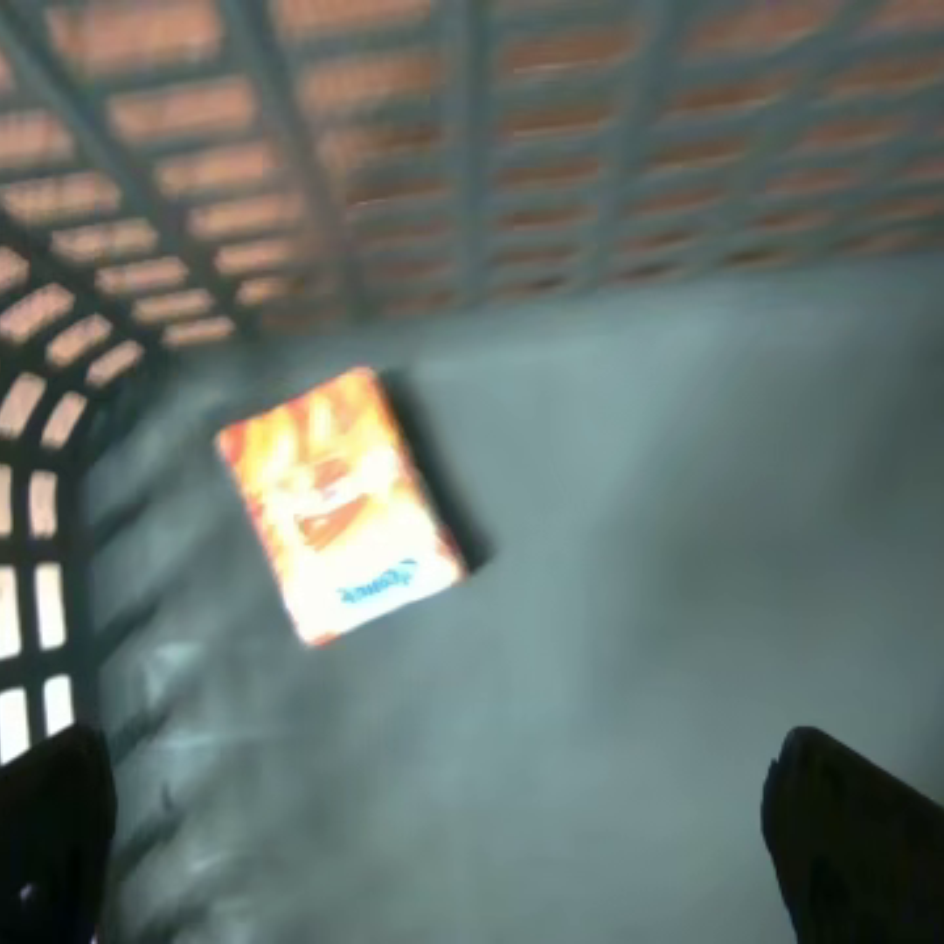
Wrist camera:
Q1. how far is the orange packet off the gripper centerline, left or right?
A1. Left 2.6 centimetres.

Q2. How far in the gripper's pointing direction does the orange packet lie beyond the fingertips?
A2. 15.6 centimetres.

